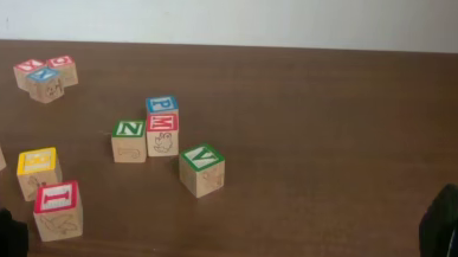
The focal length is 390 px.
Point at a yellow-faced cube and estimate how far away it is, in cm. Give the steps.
Pixel: (39, 173)
Opposite edges: (18, 177), (59, 169)
Span in the image = sqrt((59 - 18)**2 + (177 - 169)**2) = 42 px
Real span ~ 3.2 cm
Depth = focal length * real span / span in the image = 390 * 3.2 / 42 = 29.7 cm
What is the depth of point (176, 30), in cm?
61.5
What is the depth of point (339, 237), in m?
0.30
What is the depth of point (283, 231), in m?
0.30
